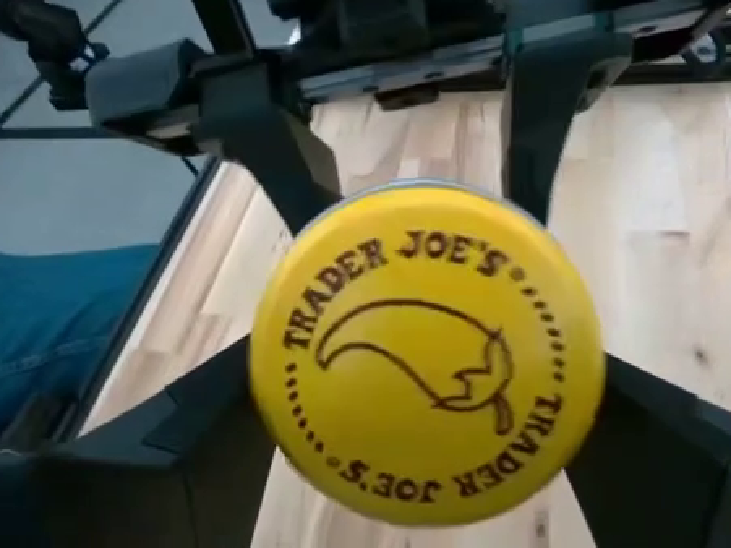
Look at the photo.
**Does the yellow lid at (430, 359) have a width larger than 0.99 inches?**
yes

